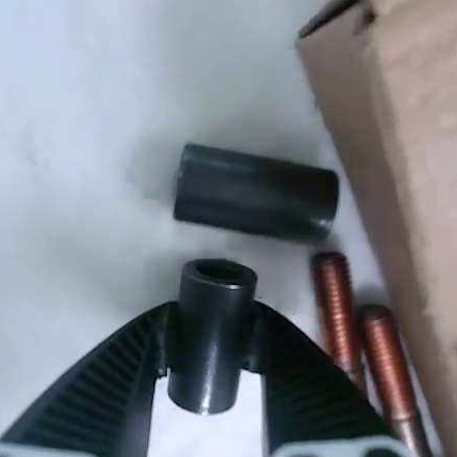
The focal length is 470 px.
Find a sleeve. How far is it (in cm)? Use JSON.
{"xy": [211, 342], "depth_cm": 11.8}
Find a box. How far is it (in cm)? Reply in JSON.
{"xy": [437, 155], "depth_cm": 12.9}
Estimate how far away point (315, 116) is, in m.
0.125
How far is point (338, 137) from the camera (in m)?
0.121
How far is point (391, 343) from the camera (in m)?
0.135
